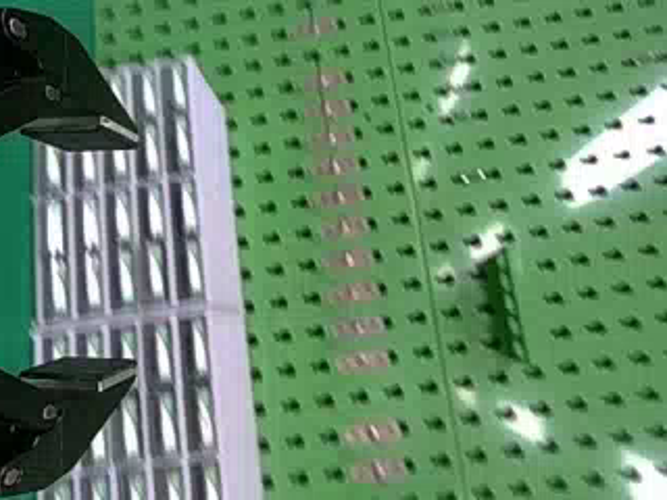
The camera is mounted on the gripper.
Query: Is the point at x=55, y=213 or the point at x=263, y=280 the nearer one?
(A) the point at x=55, y=213 (B) the point at x=263, y=280
Result: (A)
Query: What's the depth to the point at x=313, y=61?
(A) 49 cm (B) 74 cm
Result: (B)
Query: How far off is the point at x=132, y=44 from whoever took this picture?
(A) 78 cm (B) 53 cm (C) 37 cm
Result: (A)
Query: From the camera, how far is the point at x=601, y=169?
(A) 43 cm (B) 27 cm (C) 108 cm (D) 68 cm
Result: (D)
Query: How far back from the lens is the point at x=470, y=151?
(A) 32 cm (B) 47 cm (C) 21 cm (D) 70 cm
Result: (D)
Query: how far away is the point at x=580, y=59 from the camera in this shot
(A) 51 cm (B) 72 cm (C) 101 cm (D) 143 cm
Result: (B)
Query: How far do you reckon the point at x=470, y=151 is from the point at x=55, y=213?
(A) 113 cm (B) 59 cm (C) 30 cm (D) 16 cm
Result: (B)
